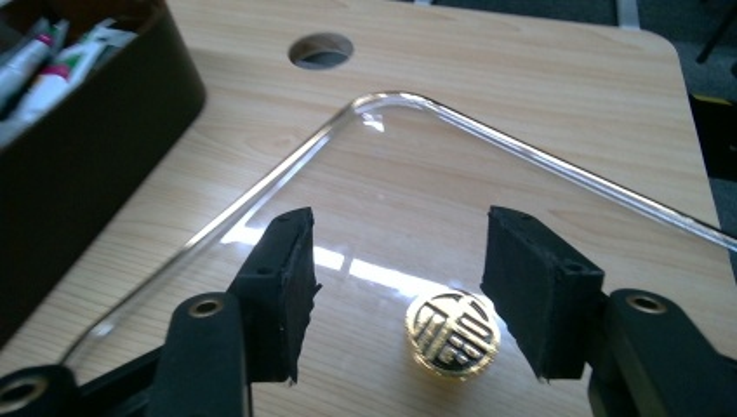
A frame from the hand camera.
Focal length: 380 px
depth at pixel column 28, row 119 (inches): 7.6
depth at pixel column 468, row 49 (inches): 11.1
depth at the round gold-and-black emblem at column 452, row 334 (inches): 5.8
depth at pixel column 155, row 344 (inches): 6.5
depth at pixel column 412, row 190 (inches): 8.2
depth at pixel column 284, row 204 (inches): 8.2
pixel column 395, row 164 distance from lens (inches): 8.7
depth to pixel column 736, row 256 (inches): 7.1
